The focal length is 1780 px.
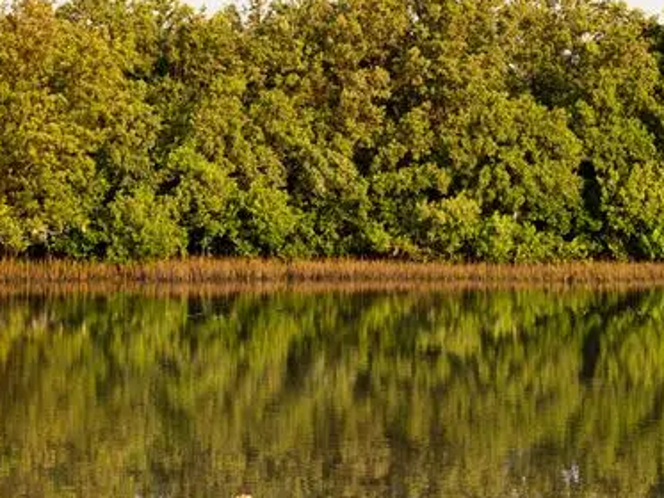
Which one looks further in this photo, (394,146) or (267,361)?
(394,146)

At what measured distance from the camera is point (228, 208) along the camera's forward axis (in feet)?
243

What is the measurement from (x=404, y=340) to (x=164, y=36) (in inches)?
1513

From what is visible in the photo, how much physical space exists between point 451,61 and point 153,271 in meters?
16.4

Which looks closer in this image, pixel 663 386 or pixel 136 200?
pixel 663 386

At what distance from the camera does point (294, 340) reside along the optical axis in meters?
45.4

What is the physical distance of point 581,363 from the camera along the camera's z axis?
131 ft

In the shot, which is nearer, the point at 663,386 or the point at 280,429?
the point at 280,429

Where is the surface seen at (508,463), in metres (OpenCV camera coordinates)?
(2.59, 3.17, 26.10)

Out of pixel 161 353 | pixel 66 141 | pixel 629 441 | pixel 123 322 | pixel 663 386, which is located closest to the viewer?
pixel 629 441

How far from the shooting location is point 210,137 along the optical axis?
246 feet

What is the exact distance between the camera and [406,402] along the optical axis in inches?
1309

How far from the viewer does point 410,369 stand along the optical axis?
1528 inches

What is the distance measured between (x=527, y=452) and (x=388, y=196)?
163 feet

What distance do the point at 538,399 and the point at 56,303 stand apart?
94.3 ft

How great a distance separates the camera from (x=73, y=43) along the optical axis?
2836 inches

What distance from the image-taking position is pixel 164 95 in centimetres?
7781

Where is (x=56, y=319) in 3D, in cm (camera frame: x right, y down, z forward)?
(-789, 202, 5222)

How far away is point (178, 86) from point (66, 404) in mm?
45998

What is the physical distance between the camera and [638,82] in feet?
257

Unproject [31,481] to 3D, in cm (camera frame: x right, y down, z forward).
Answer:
(-400, 311, 2437)

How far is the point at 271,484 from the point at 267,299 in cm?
3813

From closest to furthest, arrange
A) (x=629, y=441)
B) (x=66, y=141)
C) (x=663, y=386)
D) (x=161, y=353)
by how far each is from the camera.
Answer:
(x=629, y=441), (x=663, y=386), (x=161, y=353), (x=66, y=141)
